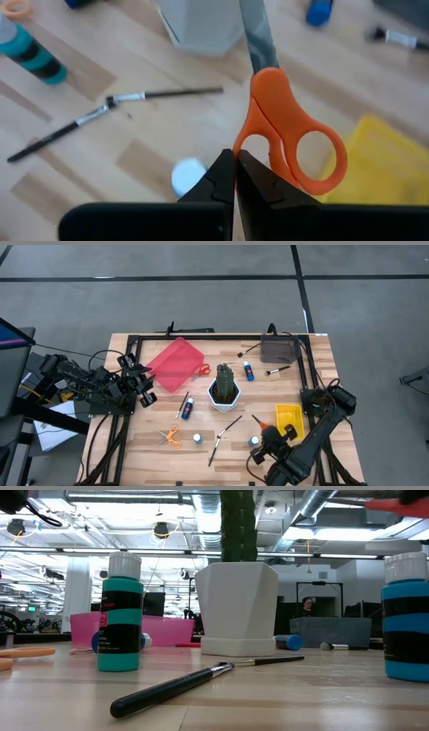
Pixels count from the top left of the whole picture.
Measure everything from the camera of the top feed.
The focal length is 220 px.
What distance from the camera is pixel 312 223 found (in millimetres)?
37

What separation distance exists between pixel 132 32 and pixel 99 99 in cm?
11.4

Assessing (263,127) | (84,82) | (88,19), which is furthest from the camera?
(88,19)

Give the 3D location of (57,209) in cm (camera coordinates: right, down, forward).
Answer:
(-17.4, 9.8, 24.0)

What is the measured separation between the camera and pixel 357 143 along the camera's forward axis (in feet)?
0.93

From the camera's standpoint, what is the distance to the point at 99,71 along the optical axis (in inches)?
11.73

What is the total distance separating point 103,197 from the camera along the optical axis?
246 millimetres

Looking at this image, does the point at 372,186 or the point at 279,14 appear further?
the point at 279,14

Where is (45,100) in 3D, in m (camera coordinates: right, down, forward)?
(-0.219, -0.027, 0.280)

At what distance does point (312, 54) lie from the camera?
1.071 ft

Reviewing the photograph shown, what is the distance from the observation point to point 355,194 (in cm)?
26.2

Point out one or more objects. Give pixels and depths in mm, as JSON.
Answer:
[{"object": "scissors", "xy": [288, 127], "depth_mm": 104}]

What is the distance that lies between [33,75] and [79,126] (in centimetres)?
8.5

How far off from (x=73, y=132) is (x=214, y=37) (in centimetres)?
21.2

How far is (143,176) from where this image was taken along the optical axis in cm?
25.6

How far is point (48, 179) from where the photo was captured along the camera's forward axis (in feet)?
0.82

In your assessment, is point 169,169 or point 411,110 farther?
point 411,110

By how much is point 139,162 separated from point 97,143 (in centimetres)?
5.9
